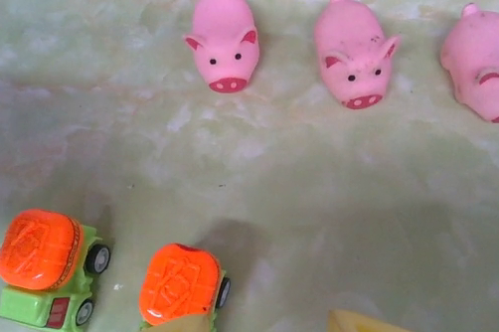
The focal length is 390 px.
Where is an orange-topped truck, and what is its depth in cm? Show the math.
Position in the image: (52, 257)
Opposite edges: (30, 326), (68, 216)
Apparent span = √((68 - 30)² + (326 - 216)²) = 116 px
Physical span ≈ 4.3 cm
Depth = focal length × physical span / apparent span = 390 × 4.3 / 116 = 14.5 cm
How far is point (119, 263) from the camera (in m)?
0.173
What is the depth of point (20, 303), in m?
0.143
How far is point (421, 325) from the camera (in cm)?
15.2
